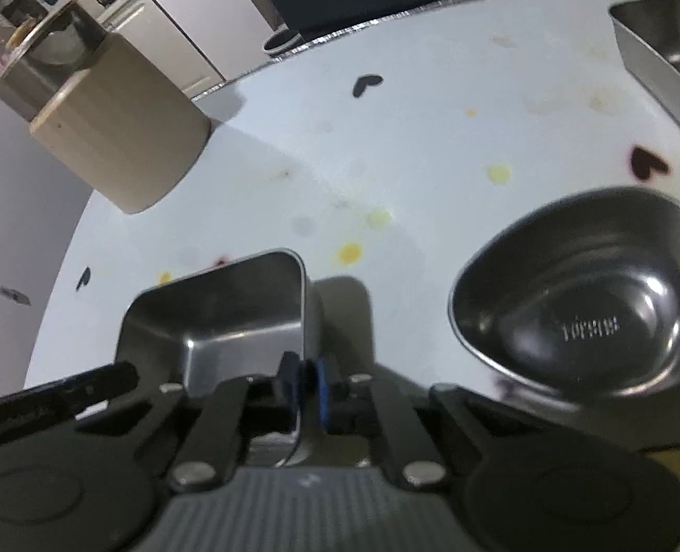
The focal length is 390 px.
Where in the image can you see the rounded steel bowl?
(592, 292)

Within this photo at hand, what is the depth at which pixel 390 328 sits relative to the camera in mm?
189

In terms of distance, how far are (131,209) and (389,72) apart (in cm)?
27.9

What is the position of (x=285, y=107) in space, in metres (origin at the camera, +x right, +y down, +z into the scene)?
(-0.047, -0.150, 0.325)

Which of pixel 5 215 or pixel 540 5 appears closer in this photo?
pixel 540 5

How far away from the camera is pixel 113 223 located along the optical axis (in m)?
0.383

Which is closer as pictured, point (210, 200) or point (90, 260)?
point (210, 200)

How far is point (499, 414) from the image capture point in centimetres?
7.4

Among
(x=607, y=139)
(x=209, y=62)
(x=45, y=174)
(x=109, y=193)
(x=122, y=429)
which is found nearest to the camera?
(x=122, y=429)

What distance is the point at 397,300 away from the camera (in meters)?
0.194

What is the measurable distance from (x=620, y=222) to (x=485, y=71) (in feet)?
0.553

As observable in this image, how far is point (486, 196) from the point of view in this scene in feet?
0.648

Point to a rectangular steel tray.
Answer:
(675,69)

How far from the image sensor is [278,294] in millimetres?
188

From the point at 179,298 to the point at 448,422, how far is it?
0.159m

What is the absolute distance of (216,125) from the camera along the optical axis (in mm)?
372

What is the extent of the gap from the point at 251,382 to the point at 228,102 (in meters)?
0.376

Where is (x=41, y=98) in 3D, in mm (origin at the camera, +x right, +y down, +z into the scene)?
(-252, -153, 236)

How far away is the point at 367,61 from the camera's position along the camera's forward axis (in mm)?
306
